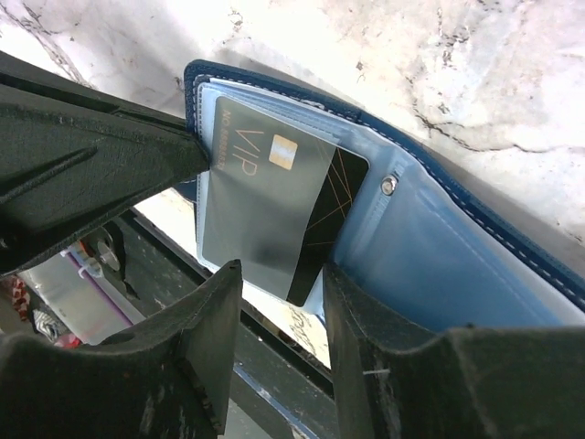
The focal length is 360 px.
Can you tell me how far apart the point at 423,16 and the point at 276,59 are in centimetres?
5.0

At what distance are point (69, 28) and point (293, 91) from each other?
0.509 feet

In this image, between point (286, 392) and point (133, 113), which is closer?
point (133, 113)

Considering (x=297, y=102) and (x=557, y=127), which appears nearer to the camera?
(x=557, y=127)

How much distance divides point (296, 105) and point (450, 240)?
0.061 metres

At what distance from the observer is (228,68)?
0.118 metres

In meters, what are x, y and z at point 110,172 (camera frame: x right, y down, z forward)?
(-0.063, -0.017, 0.121)

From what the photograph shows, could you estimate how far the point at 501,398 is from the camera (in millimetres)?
30

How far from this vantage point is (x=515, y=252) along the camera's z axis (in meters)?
0.093

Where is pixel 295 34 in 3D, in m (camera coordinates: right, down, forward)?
(0.000, -0.058, 0.111)

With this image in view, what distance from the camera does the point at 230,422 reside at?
1.176 feet

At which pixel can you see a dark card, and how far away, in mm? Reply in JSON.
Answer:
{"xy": [274, 201], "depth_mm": 134}

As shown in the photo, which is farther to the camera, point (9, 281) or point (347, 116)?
point (9, 281)

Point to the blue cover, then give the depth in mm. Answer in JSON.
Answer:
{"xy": [457, 265], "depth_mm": 101}

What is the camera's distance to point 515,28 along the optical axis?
0.078 meters

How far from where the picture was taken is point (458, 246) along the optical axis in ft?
0.325

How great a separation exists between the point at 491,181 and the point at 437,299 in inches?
1.51

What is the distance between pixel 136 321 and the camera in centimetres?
38.7

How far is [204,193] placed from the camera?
0.489 feet
